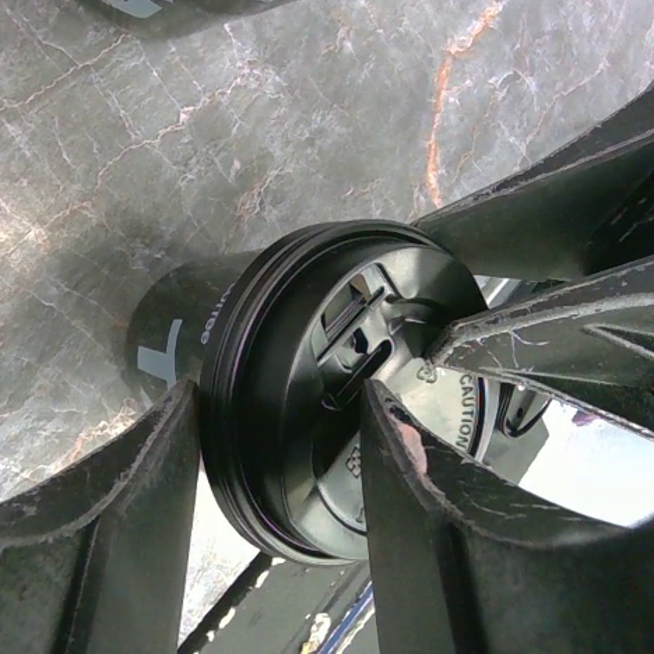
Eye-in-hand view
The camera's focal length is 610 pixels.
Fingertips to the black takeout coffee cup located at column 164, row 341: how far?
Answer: The distance from the fingertips to the black takeout coffee cup located at column 164, row 341 is 0.053 m.
